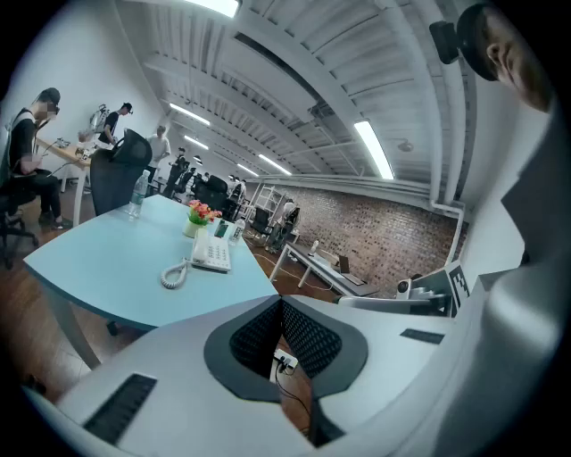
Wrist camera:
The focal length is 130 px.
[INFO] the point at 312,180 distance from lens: 397.1cm
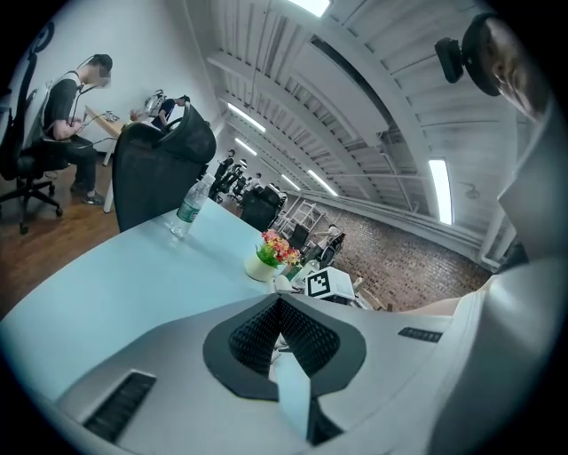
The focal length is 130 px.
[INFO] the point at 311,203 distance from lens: 528.8cm
